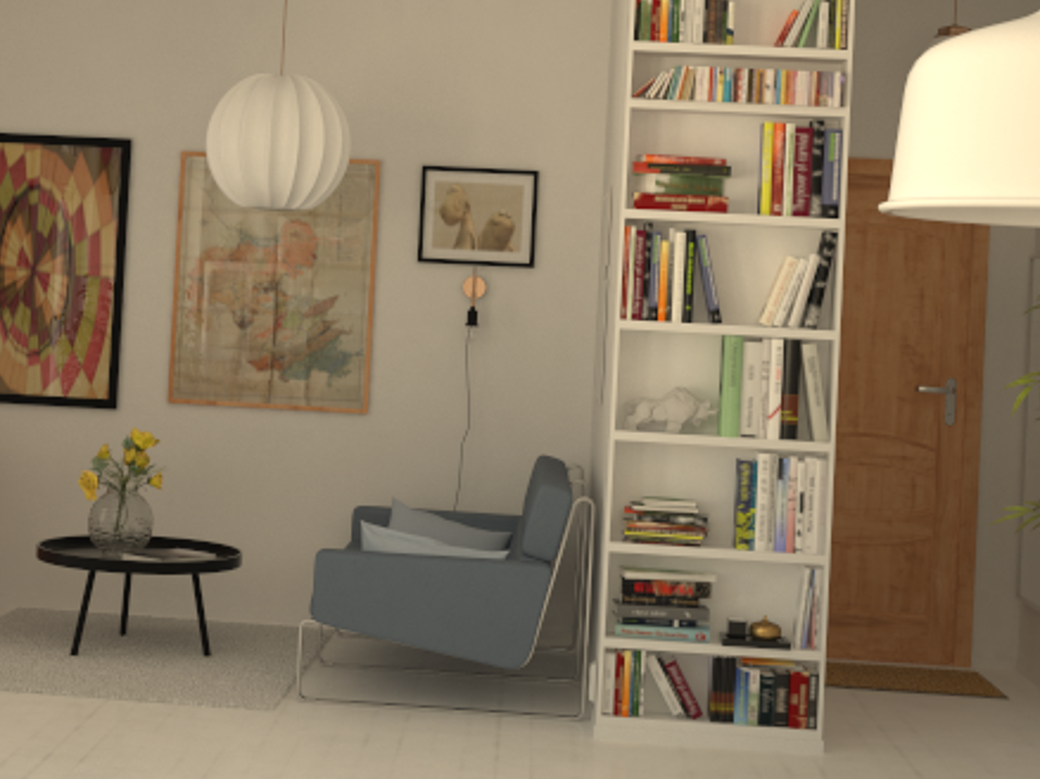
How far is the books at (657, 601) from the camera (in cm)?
681.9
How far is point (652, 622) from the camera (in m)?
6.821
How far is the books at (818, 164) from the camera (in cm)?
683.2
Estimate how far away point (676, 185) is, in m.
6.838
